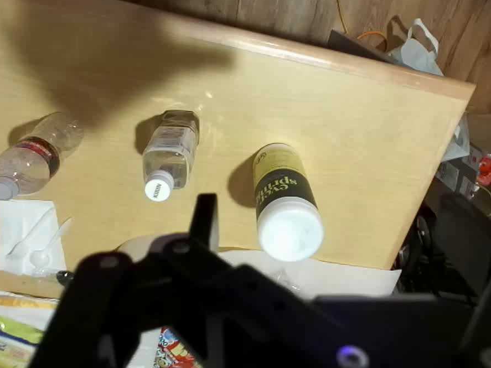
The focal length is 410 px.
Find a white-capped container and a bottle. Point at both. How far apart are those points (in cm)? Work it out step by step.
White-capped container: at (289, 226), depth: about 51.2 cm
Bottle: at (29, 162), depth: about 52.6 cm
Difference across the image: about 34.6 cm
Depth difference = 52.6 - 51.2 = 1.4 cm
Straight-line distance = sqrt(difference across the image^2 + depth difference^2) = sqrt(34.6^2 + 1.4^2) = 34.6 cm
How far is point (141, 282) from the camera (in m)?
0.11
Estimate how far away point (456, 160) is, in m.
1.32
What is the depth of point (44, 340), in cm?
8.2
